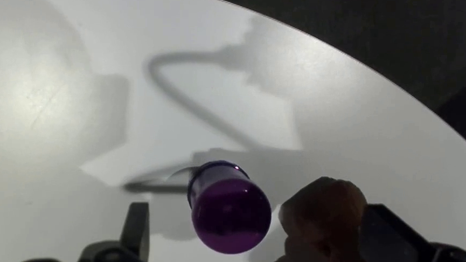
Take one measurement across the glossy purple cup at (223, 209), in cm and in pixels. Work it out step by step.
True size ≈ 4.2 cm
Endpoints: (196, 233), (253, 183)
Size in pixels = √((253 − 196)² + (233 − 183)²) = 76 px
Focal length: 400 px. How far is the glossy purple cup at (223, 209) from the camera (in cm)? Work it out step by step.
Distance from the camera = focal length × true size ÷ size in pixels = 400 × 4.2 ÷ 76 = 22.1 cm
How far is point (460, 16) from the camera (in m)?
0.984
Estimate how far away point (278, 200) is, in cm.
28.0
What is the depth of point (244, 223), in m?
0.219
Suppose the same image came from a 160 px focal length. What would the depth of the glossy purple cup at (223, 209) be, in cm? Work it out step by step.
Distance from the camera = focal length × true size ÷ size in pixels = 160 × 4.2 ÷ 76 = 8.8 cm
